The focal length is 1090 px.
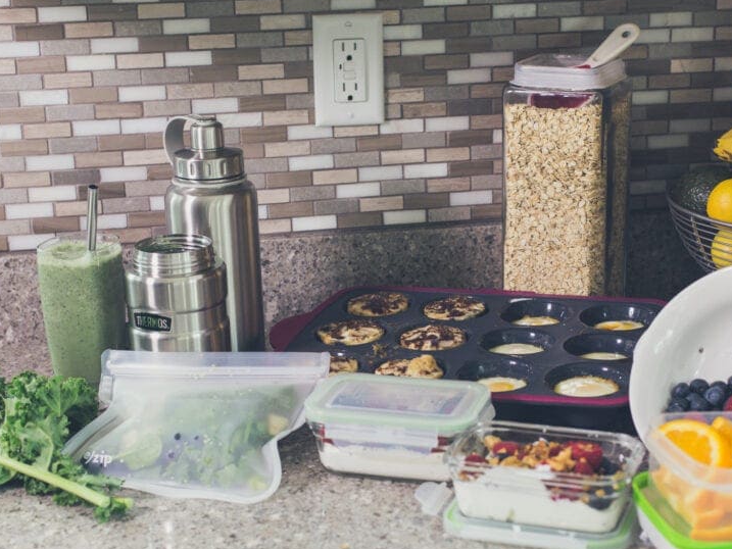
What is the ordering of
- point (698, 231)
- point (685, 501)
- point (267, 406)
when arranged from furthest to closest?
point (698, 231) > point (267, 406) > point (685, 501)

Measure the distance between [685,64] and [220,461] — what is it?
84 cm

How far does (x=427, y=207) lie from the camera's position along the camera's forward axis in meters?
1.51

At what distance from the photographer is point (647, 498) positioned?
936 mm

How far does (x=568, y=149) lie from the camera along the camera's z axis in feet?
4.38

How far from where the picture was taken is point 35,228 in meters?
1.47

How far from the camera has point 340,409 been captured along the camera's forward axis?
1054mm

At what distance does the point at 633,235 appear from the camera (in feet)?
4.98

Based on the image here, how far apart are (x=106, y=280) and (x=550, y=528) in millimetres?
600

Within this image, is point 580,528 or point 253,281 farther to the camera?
point 253,281

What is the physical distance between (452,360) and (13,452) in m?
0.47

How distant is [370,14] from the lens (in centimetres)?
143

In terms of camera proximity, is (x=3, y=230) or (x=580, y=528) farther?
(x=3, y=230)

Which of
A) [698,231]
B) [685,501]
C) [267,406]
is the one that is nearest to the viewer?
[685,501]

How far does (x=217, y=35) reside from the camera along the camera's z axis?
142 cm

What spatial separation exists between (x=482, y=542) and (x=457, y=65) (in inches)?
28.3

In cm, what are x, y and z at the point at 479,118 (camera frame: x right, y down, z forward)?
(15, -21, 148)

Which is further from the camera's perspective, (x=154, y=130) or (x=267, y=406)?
(x=154, y=130)

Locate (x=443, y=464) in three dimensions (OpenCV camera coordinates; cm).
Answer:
(7, 18, 105)

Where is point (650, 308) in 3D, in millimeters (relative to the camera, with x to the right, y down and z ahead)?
(348, 42, 1324)

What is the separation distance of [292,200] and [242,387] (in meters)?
0.41

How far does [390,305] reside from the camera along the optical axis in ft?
4.59

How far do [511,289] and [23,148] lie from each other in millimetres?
659
